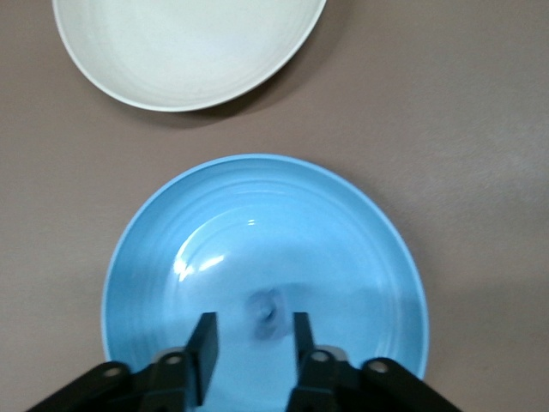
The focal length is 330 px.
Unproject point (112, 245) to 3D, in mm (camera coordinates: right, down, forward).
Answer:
(-121, 29, 245)

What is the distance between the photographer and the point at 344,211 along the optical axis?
198 mm

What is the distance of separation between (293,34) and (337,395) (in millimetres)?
202

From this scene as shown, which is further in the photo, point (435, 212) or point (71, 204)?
point (71, 204)

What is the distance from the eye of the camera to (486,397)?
194 mm

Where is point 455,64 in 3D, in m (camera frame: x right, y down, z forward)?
(0.113, -0.090, 0.208)

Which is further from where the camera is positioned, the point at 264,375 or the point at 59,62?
the point at 59,62

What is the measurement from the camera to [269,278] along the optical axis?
0.214m

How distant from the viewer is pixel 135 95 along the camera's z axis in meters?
0.230

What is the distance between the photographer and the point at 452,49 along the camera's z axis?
209 millimetres

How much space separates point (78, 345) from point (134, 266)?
0.087 metres

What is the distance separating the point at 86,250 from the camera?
24.9 cm

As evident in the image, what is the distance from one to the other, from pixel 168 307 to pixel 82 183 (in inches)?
4.64

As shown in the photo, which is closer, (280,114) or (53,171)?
(280,114)

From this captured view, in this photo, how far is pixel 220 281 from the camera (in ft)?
0.721

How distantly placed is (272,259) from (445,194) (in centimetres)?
11.5

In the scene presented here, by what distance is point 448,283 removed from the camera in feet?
0.661

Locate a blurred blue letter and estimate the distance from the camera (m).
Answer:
[264,311], 0.212 m
